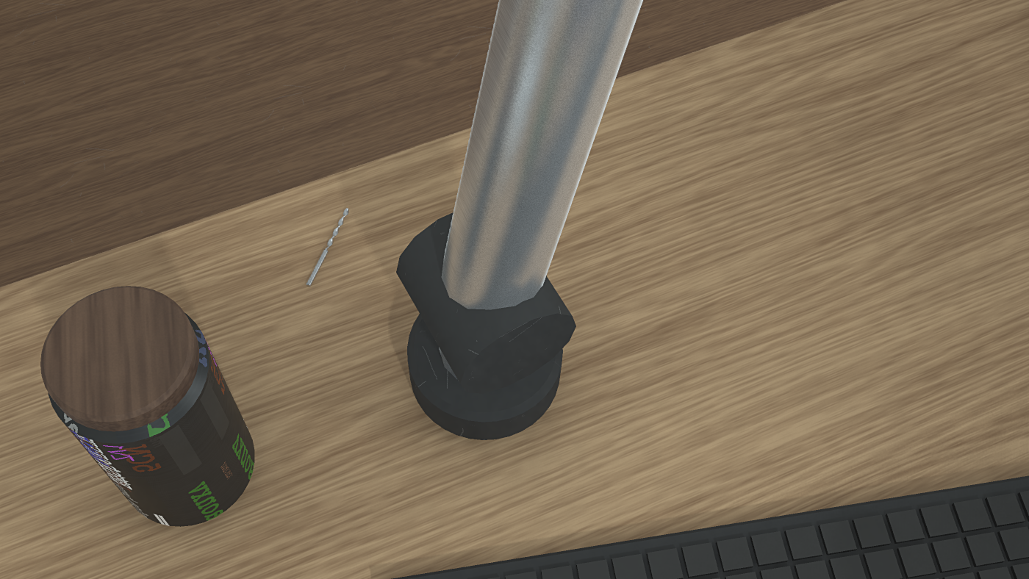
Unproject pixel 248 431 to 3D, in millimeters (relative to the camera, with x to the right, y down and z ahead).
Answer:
(-147, 79, 645)

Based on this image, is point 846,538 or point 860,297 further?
point 860,297

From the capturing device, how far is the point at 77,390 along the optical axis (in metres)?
0.511

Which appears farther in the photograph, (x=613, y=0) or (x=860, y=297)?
(x=860, y=297)

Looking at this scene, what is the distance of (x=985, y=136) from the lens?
77.4 cm

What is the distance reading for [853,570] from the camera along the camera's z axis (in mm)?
615

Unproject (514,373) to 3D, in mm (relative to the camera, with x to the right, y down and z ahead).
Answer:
(0, 44, 607)

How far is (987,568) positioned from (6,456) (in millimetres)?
539

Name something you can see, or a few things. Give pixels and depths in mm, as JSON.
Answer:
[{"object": "jar", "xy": [148, 404], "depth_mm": 509}]

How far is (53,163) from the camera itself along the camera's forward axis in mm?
1855

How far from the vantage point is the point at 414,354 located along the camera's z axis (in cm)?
65.0

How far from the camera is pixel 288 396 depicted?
2.210ft

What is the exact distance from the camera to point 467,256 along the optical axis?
21.29 inches

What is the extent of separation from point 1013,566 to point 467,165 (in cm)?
36.6

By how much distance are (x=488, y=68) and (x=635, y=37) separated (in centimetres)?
160.3

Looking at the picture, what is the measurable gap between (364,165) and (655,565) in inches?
12.38

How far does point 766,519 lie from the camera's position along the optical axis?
631 millimetres

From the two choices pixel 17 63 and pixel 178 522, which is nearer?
pixel 178 522
